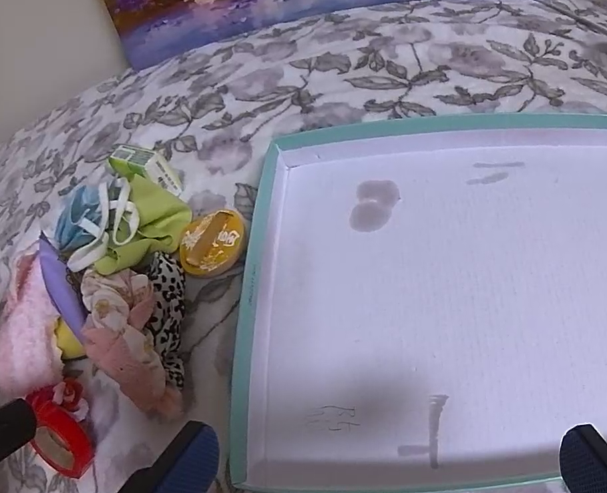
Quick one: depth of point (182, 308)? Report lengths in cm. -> 24
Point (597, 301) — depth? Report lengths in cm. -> 19
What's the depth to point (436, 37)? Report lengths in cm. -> 38
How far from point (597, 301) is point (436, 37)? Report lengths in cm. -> 32
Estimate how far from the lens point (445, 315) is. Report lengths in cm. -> 22
